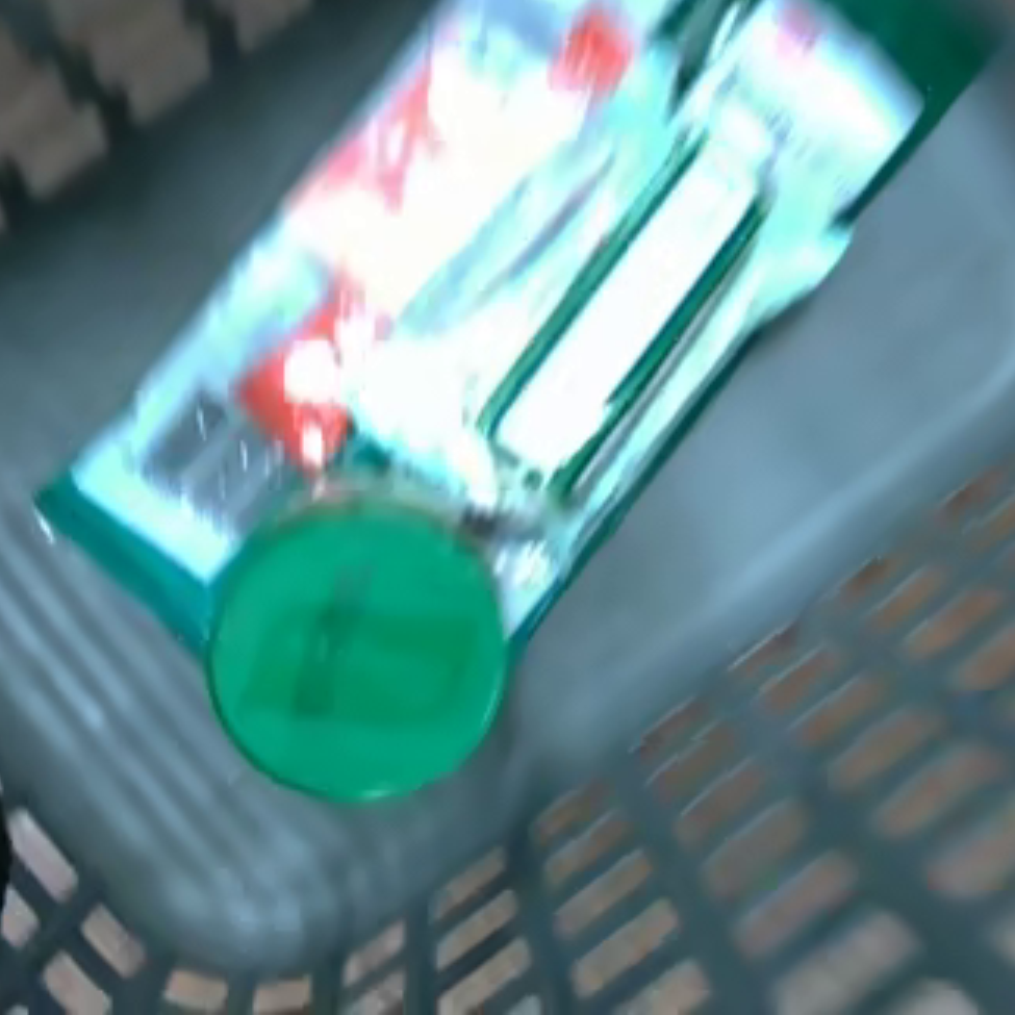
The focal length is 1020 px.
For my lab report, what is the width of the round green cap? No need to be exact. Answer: 66 mm
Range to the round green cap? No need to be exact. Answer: 217 mm
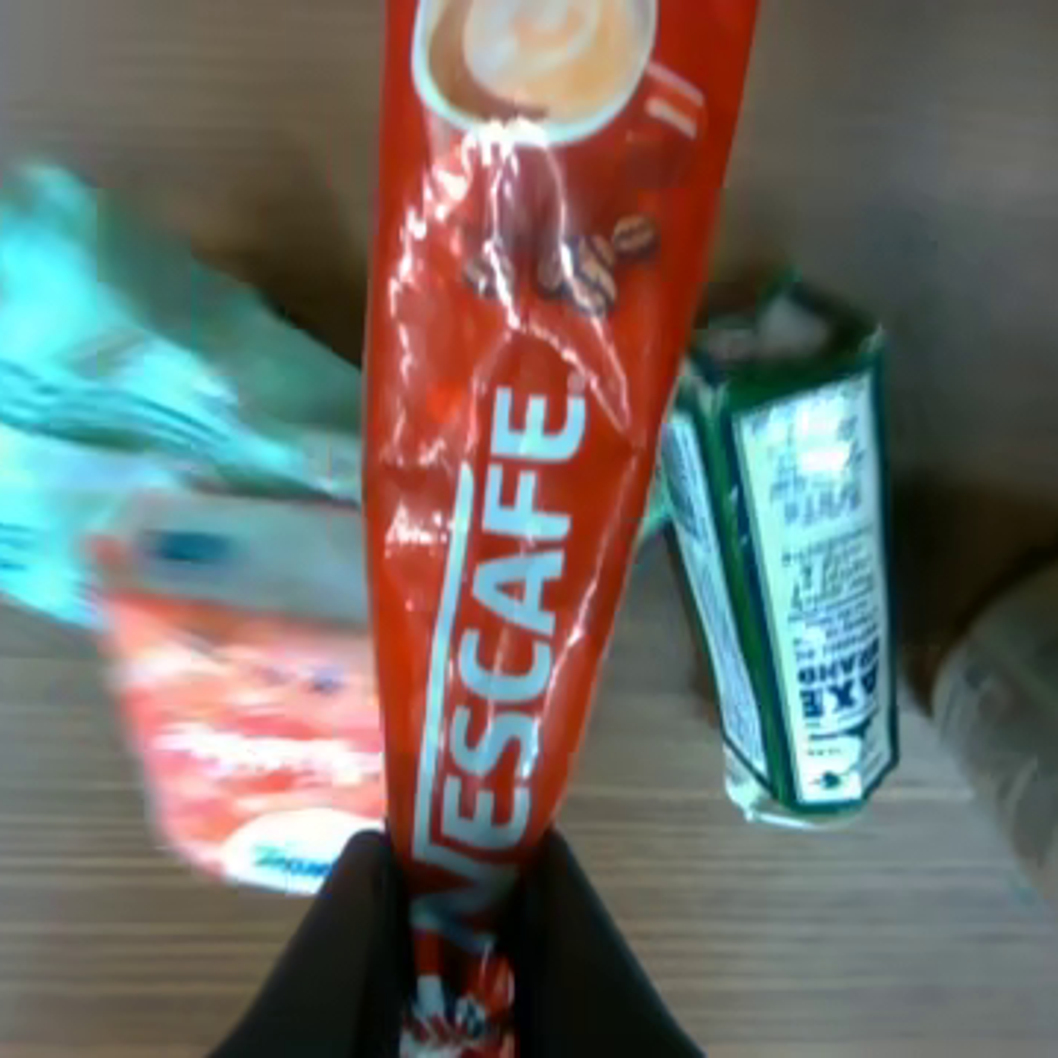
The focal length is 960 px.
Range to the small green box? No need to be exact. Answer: 159 mm
